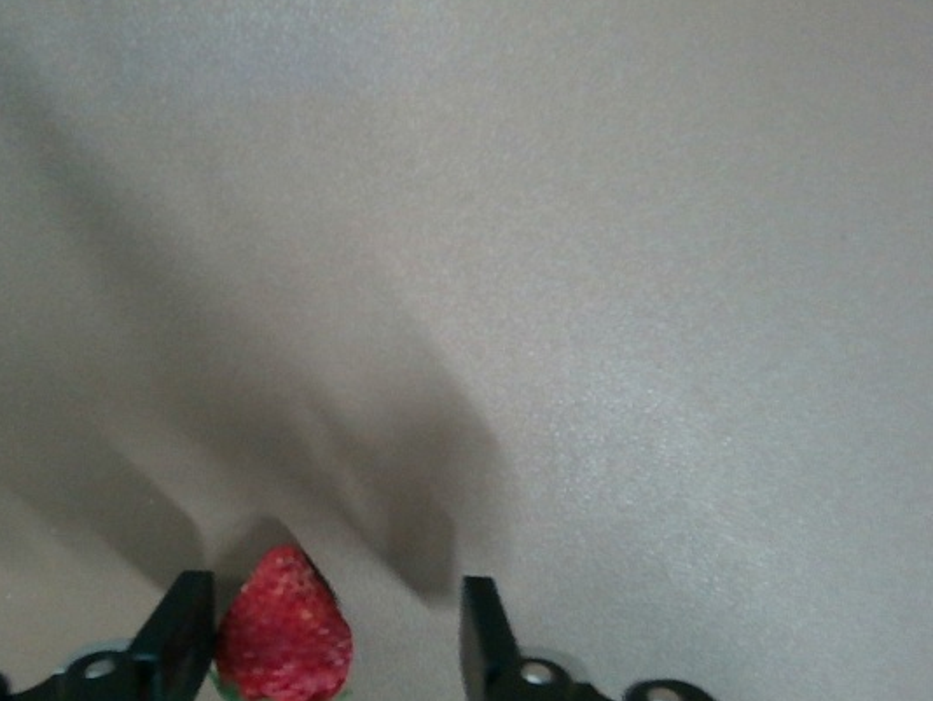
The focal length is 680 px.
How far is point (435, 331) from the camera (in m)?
0.148
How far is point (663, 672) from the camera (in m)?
0.168
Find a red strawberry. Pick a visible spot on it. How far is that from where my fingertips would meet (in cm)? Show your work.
Where the fingertips would meet: at (336, 636), depth: about 16.4 cm
Red strawberry: at (282, 651), depth: about 14.6 cm
Ahead = object depth - fingertip depth = 14.6 - 16.4 = -1.8 cm
Right of the fingertips: about -1.1 cm
Down from the fingertips: about -0.4 cm
Distance = sqrt(ahead^2 + right^2 + down^2) = sqrt((-1.8)^2 + (-1.1)^2 + (-0.4)^2) = 2.1 cm
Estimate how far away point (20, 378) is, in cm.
15.1
